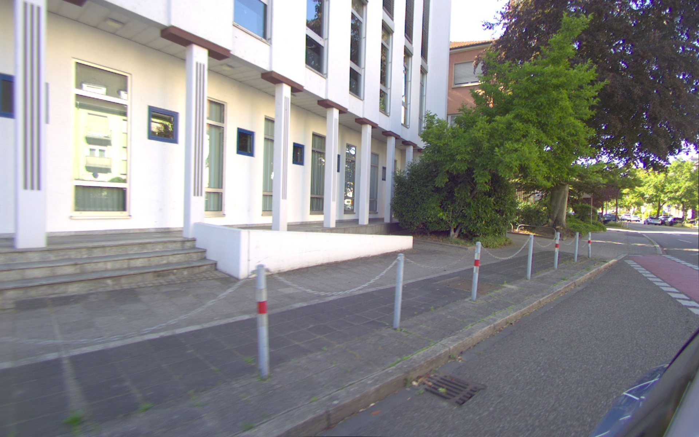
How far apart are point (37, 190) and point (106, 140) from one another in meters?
1.42

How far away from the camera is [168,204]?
7.77 m

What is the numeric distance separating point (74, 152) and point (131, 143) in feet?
3.16

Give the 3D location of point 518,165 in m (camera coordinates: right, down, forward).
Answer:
(5.37, -1.45, 11.17)

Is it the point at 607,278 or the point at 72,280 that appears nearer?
the point at 72,280

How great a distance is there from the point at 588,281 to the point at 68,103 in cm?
1101

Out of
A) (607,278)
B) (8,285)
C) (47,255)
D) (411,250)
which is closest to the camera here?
(8,285)

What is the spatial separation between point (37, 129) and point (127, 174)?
2184 mm

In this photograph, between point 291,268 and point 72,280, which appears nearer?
point 72,280

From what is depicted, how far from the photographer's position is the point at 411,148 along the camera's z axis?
56.1 feet

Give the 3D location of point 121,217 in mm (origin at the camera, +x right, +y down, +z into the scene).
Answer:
(-4354, 61, 7039)

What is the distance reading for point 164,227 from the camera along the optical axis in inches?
305

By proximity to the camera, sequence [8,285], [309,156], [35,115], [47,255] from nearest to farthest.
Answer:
[8,285]
[47,255]
[35,115]
[309,156]

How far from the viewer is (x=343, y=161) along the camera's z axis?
14.1 meters

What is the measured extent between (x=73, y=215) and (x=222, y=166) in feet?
10.9

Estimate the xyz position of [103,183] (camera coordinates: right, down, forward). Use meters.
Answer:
(-4.54, -0.56, 6.80)

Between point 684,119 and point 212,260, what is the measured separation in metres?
18.8

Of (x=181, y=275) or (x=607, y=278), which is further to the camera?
(x=607, y=278)

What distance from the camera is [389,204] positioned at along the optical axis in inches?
594

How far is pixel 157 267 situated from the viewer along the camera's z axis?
18.4 feet

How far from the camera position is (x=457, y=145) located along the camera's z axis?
10.9 meters

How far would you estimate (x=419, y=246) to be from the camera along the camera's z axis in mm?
11688

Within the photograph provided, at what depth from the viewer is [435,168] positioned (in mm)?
13453
